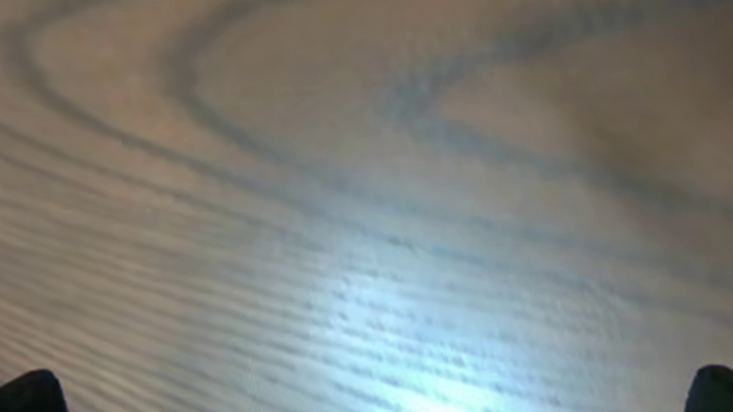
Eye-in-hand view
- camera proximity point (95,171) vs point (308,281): Point (308,281).
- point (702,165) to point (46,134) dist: 0.25 m.
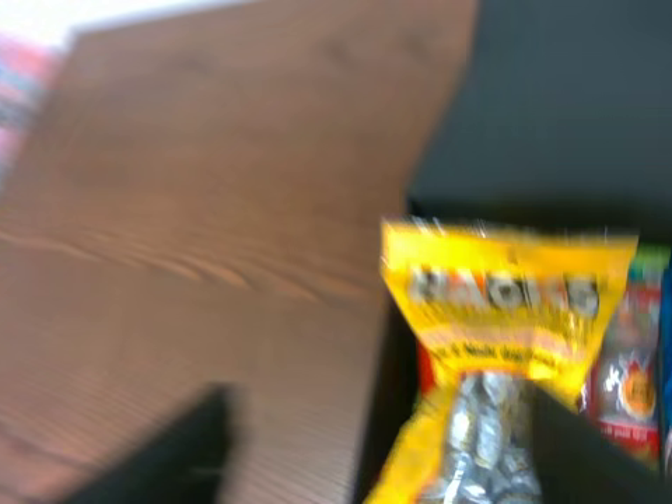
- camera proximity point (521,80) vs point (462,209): Point (462,209).
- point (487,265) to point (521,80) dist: 0.18 m.
